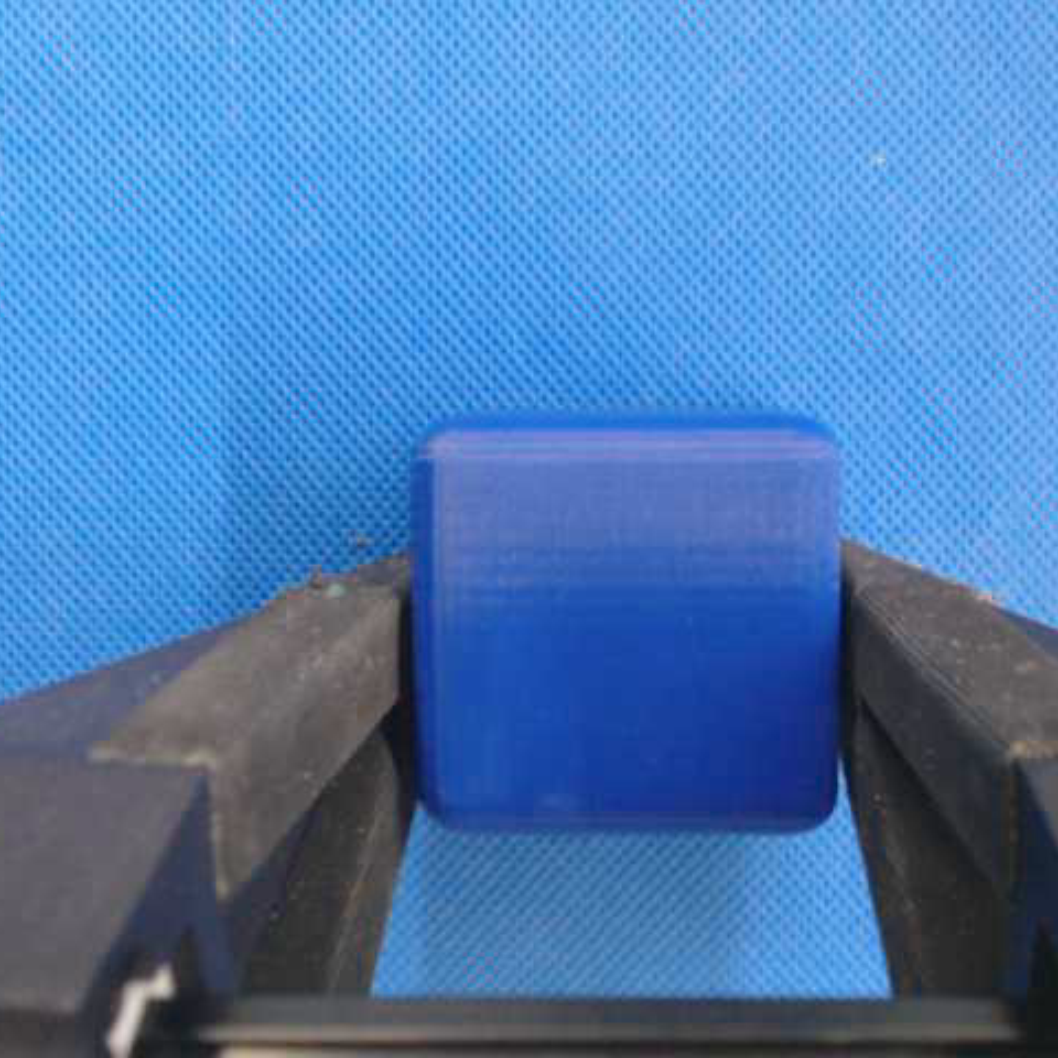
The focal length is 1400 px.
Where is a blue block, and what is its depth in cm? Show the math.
Location: (629, 624)
Edge pixels: (415, 622), (840, 622)
Apparent size = 840 − 415 = 425 px
True size ≈ 4.2 cm
Depth = focal length × true size / apparent size = 1400 × 4.2 / 425 = 13.8 cm
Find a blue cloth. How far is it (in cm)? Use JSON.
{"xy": [1037, 245], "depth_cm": 17.0}
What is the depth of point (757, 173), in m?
0.169
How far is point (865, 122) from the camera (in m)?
0.169
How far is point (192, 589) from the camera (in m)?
0.175
